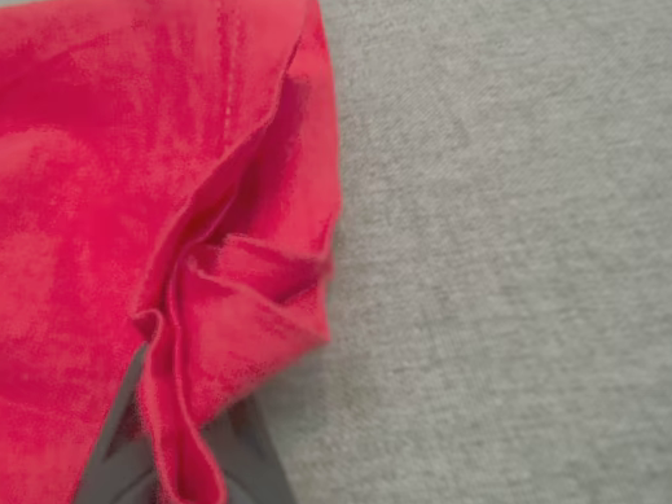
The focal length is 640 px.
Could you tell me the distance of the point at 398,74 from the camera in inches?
5.86

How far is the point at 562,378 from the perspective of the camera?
0.095 metres

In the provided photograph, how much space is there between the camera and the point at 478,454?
8.7 centimetres

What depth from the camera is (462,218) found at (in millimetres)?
116

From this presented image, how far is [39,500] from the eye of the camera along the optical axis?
8.0cm

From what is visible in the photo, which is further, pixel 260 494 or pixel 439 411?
pixel 439 411

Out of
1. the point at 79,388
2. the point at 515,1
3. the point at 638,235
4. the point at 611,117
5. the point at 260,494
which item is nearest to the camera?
the point at 260,494

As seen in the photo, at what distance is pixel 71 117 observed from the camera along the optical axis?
126 millimetres

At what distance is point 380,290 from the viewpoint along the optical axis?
10.5 centimetres

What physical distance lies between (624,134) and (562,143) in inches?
0.42

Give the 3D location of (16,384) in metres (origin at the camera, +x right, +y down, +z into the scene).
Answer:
(-0.050, 0.021, 0.092)

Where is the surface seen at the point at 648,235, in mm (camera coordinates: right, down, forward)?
(47, -2, 113)

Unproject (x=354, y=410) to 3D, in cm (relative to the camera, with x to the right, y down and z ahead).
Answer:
(0.2, 2.2, 9.1)

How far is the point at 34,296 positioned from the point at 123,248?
1.8 centimetres

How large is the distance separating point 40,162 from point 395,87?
7.6 cm

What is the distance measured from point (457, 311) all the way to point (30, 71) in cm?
9.8

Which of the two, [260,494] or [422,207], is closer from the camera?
[260,494]

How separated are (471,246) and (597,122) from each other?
0.133 ft

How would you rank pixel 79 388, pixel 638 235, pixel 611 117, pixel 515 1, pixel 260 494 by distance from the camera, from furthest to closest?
1. pixel 515 1
2. pixel 611 117
3. pixel 638 235
4. pixel 79 388
5. pixel 260 494

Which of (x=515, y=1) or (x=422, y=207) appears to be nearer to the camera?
(x=422, y=207)

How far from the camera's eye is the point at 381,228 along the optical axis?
0.115 metres

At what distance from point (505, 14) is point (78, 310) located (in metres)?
0.121

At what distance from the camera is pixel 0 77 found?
0.127 meters
